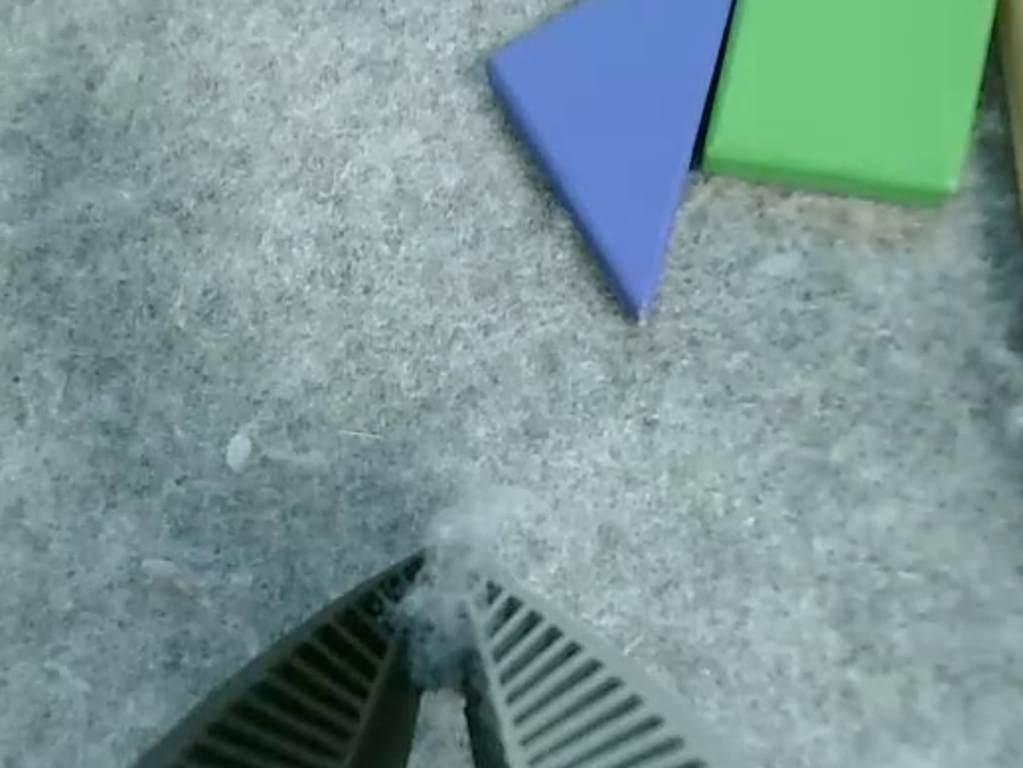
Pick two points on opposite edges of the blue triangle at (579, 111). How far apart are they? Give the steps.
True size ≈ 3.2 cm
Edges: (494, 89), (697, 143)
Apparent size = √((697 - 494)² + (143 - 89)²) = 210 px
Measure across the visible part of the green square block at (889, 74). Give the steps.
True size ≈ 3.4 cm
Edges: (730, 49), (978, 88)
Apparent size = √((978 - 730)² + (88 - 49)²) = 251 px
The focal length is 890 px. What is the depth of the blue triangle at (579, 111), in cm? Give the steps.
Depth = focal length · true size / apparent size = 890 · 3.2 / 210 = 13.6 cm
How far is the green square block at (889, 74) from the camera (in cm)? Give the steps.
Depth = focal length · true size / apparent size = 890 · 3.4 / 251 = 12.1 cm
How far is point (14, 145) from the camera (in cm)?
16.3
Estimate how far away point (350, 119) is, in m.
0.150
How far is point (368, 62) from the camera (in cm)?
15.1
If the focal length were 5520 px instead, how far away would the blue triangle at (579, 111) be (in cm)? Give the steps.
Depth = focal length · true size / apparent size = 5520 · 3.2 / 210 = 84.1 cm
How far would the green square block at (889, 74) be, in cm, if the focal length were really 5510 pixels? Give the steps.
Depth = focal length · true size / apparent size = 5510 · 3.4 / 251 = 74.6 cm
